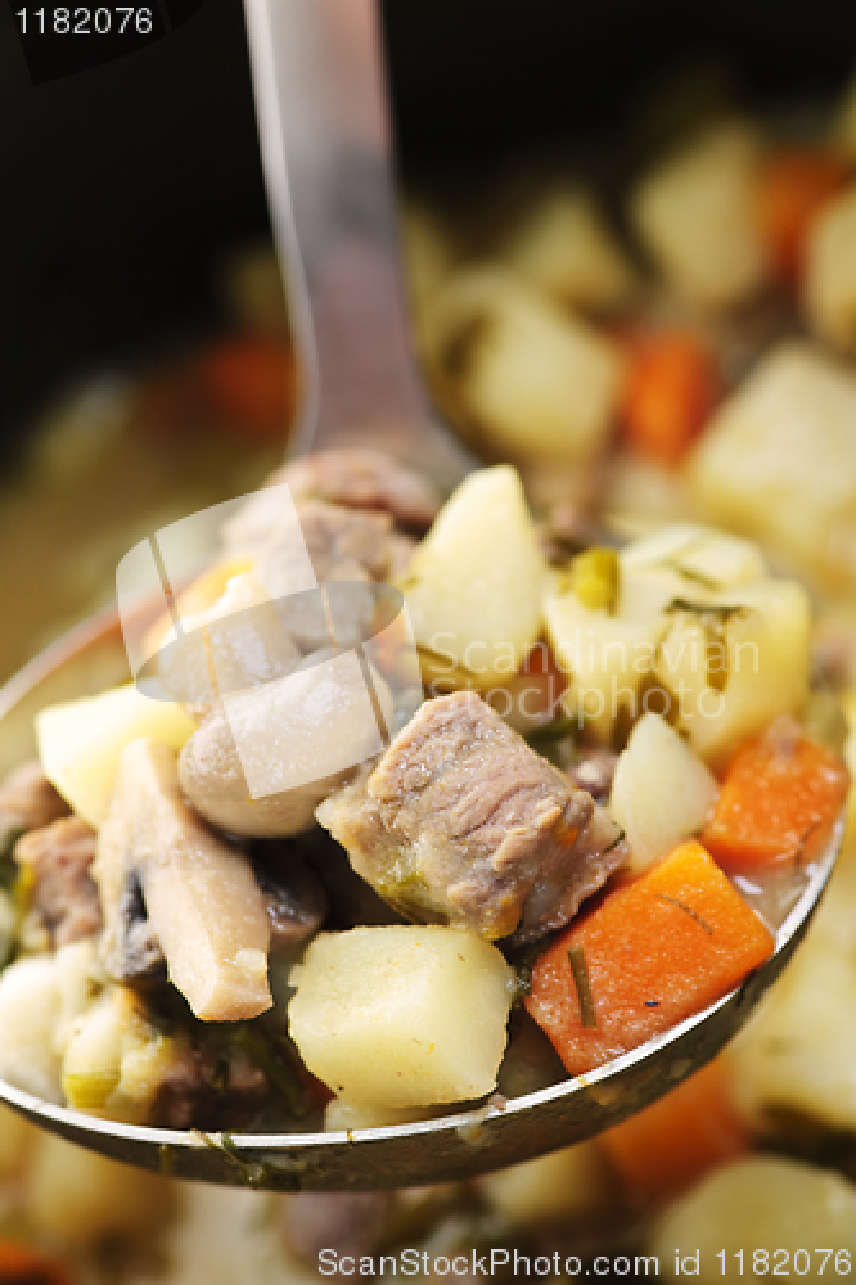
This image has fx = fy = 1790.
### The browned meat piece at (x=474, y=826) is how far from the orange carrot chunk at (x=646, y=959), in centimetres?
Approximately 2.6 cm.

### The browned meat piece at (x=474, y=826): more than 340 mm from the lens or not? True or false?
false

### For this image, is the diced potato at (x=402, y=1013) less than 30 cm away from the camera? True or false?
true

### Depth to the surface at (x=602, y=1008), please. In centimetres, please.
The surface at (x=602, y=1008) sits about 19.1 cm away.

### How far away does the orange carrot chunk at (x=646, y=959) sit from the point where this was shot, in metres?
Around 0.192 m.

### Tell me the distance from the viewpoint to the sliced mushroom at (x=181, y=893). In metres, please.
0.189 m from the camera.

